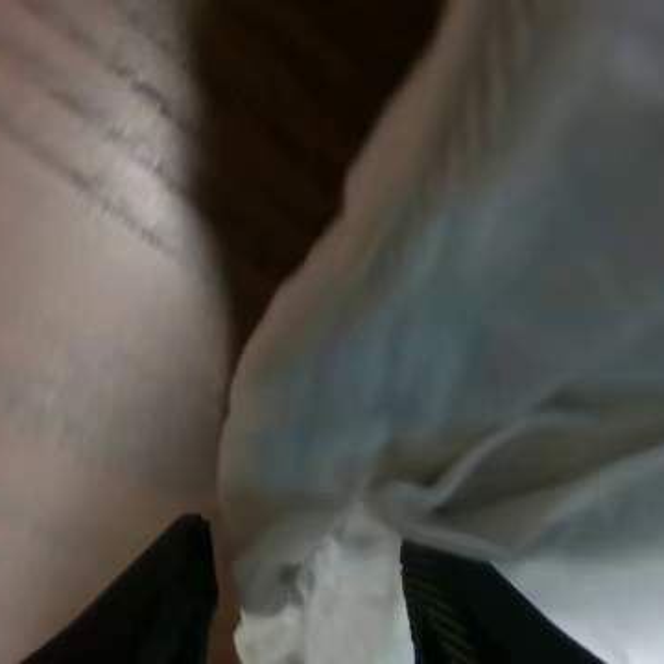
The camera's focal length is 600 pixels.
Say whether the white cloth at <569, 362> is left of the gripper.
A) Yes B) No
B)
